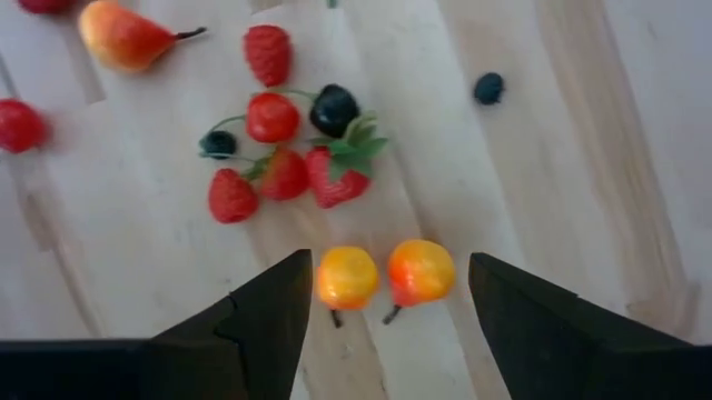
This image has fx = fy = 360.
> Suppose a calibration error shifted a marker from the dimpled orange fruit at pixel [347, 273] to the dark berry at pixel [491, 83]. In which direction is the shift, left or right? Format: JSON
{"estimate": "right"}
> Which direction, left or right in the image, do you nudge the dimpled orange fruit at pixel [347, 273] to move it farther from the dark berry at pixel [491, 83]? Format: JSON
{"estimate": "left"}
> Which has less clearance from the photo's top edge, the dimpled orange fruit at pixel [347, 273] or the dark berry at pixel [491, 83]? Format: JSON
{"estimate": "the dark berry"}
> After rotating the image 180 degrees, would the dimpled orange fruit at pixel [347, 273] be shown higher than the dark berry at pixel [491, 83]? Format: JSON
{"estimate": "yes"}
